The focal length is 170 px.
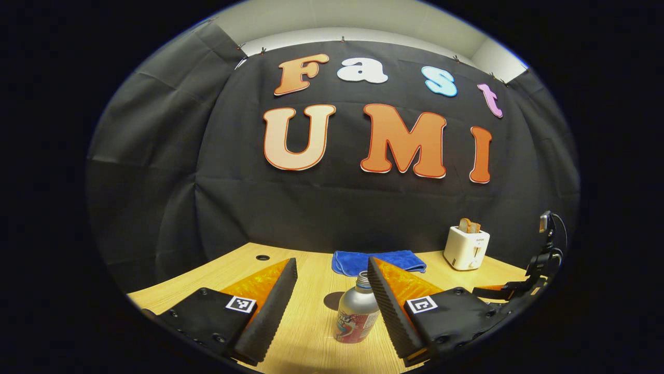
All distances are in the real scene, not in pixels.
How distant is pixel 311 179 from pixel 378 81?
54.4cm

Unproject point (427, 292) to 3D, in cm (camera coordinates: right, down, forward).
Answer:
(6.1, 7.3, 7.2)

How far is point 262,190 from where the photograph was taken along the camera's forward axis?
1.864 ft

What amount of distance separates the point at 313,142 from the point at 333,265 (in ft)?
1.53

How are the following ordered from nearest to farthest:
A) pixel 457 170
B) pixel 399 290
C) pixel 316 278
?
pixel 399 290 < pixel 316 278 < pixel 457 170

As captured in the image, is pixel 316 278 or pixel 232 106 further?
pixel 232 106

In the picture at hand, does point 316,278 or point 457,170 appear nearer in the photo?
point 316,278

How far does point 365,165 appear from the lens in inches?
20.99

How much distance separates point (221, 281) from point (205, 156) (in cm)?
56.9

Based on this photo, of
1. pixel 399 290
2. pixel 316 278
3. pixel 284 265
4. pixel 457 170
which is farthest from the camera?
pixel 457 170

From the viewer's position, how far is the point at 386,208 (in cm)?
54.5

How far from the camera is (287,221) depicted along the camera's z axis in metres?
0.58

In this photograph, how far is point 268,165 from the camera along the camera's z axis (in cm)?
56.3

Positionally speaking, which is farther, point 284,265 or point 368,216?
point 368,216

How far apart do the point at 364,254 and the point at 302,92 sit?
2.430 ft

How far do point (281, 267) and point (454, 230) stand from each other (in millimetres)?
620

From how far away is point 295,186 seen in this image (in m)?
0.56

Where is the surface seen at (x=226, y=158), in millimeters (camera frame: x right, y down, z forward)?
(-424, -143, 561)

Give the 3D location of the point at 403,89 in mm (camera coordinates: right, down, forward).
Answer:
(298, -473, 523)

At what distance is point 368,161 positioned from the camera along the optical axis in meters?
0.53

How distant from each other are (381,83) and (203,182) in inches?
34.73

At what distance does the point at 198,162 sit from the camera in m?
0.55

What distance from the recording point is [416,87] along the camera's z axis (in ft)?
1.70
